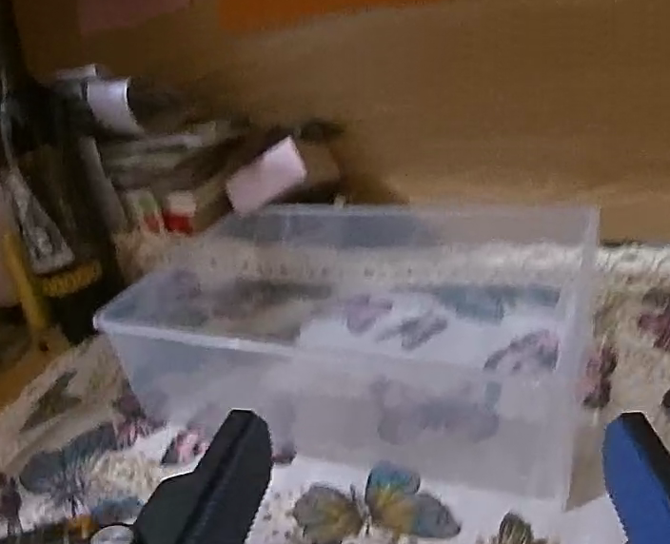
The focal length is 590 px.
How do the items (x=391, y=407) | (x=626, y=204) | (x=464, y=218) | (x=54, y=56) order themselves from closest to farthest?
(x=391, y=407), (x=464, y=218), (x=626, y=204), (x=54, y=56)

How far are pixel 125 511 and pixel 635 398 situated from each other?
276 millimetres

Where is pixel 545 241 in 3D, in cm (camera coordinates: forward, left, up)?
(34.5, -12.9, 1.9)

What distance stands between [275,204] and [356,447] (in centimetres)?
25.1

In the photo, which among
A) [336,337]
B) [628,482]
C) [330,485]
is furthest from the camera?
[336,337]

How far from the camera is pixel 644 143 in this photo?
1.319 feet

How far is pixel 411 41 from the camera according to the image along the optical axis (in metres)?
0.44

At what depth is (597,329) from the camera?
1.099 feet

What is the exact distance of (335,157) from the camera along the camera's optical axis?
510mm

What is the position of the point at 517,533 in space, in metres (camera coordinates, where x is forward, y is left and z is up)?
(0.224, -0.074, -0.112)

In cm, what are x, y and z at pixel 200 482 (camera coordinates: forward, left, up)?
(9.0, 2.3, -3.4)

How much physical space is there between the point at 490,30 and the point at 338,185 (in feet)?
0.59

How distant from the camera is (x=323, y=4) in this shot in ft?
1.47

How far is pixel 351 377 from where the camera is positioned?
24.4 centimetres

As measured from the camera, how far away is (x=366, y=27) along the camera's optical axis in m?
0.45

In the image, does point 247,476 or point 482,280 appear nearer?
point 247,476

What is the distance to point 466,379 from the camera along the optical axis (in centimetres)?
21.8

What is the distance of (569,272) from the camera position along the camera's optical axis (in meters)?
0.39

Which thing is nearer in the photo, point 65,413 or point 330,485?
point 330,485

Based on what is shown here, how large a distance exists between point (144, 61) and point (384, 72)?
0.25m

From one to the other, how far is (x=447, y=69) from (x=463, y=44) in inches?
0.98

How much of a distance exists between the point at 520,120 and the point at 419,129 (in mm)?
84

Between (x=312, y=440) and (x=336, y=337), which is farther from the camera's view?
(x=336, y=337)
